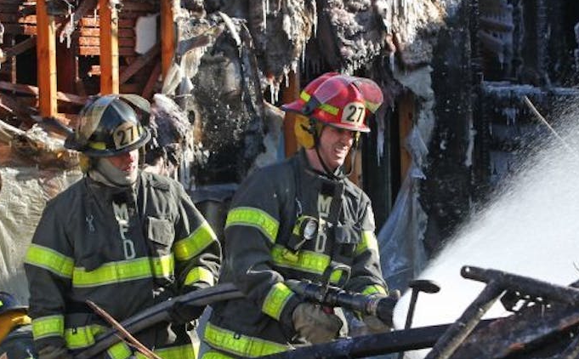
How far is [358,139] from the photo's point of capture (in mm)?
14830

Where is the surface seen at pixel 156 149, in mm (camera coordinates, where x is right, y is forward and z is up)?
(-1034, 12839, 235)

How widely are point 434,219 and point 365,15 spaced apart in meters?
2.22

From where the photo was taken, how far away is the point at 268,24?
13.6 meters

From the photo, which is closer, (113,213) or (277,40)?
(113,213)

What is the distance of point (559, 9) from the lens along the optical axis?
1765cm

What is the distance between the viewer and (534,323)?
17.8ft

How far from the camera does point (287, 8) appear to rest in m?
13.7

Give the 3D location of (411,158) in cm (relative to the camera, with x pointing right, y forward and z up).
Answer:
(113, 1523, 19)

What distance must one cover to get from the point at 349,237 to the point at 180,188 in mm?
782

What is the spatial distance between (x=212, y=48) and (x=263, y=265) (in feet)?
21.4

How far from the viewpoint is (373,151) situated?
15.2m

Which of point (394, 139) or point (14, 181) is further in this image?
point (394, 139)

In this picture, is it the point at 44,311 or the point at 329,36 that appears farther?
the point at 329,36

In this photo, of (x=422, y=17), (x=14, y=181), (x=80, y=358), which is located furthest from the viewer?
(x=422, y=17)

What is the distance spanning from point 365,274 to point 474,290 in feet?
16.2

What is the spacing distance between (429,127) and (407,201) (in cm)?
72

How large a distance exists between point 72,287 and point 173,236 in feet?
1.58

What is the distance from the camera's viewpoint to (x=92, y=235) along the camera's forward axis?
6.90m

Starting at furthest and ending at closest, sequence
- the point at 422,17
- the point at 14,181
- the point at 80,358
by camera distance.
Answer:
the point at 422,17
the point at 14,181
the point at 80,358

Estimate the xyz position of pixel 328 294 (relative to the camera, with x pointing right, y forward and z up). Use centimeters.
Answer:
(16, 676, -47)

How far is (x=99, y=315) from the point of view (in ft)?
22.4

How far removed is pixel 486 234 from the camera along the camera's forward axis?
14906mm
